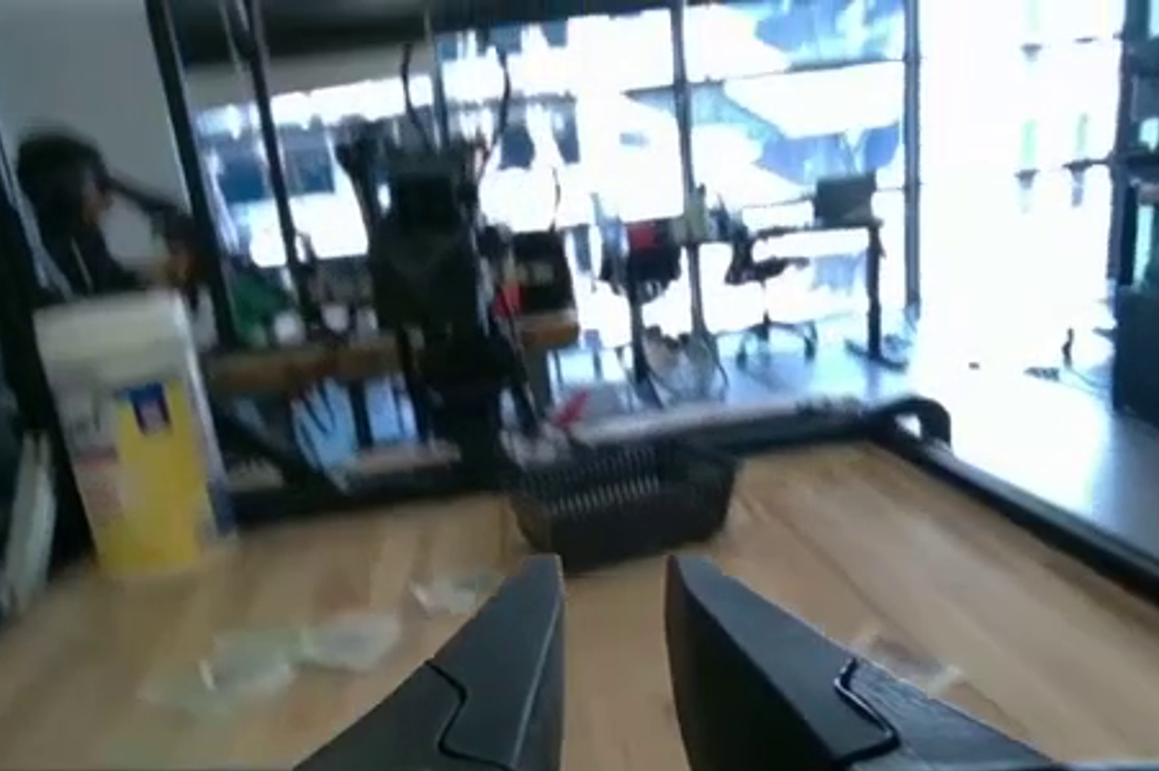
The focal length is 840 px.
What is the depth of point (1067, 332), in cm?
414.9
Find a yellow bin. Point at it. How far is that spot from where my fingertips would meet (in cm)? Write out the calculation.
Where the fingertips would meet: at (634, 600), depth ≈ 10.9 cm
Yellow bin: at (114, 343), depth ≈ 59.8 cm
Forward = object depth - fingertip depth = 59.8 - 10.9 = 48.9 cm
Right of the fingertips ≈ -32.5 cm
Down from the fingertips ≈ -10.0 cm
Straight-line distance = √(forward² + right² + down²) = √(48.9² + (-32.5)² + (-10.0)²) = 59.6 cm
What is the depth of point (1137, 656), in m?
0.415
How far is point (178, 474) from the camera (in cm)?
63.8
